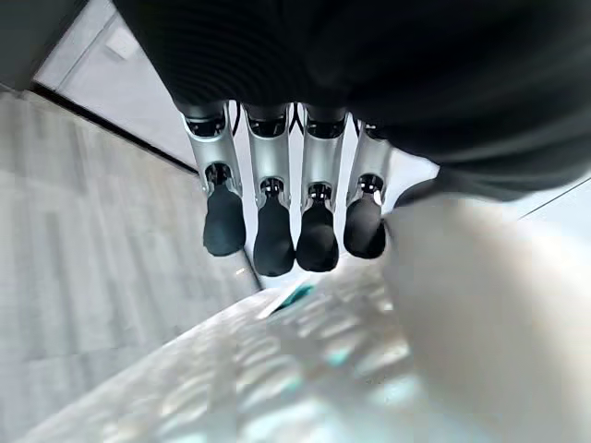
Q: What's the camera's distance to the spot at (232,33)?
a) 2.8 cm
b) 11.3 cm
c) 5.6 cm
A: c
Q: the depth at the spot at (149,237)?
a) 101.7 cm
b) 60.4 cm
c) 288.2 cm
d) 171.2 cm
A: a
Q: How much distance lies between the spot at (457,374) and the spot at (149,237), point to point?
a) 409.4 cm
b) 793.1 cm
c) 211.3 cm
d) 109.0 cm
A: d
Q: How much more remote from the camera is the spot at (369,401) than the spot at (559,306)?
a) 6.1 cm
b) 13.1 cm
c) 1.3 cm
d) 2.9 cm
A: a
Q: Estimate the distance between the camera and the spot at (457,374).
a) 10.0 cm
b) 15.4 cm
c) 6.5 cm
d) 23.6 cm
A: a
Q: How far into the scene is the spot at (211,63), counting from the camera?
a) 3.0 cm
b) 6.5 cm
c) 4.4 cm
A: b
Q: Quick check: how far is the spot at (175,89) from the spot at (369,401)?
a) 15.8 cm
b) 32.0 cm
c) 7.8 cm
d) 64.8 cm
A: a
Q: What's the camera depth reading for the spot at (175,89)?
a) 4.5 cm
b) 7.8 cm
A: b
